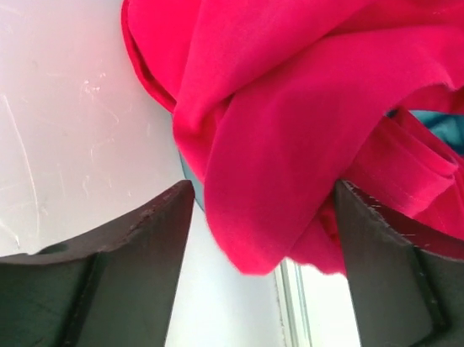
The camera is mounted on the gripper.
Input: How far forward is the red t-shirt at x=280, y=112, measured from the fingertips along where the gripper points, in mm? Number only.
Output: 22
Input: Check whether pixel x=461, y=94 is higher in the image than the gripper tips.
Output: yes
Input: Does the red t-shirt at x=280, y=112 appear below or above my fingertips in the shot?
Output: above
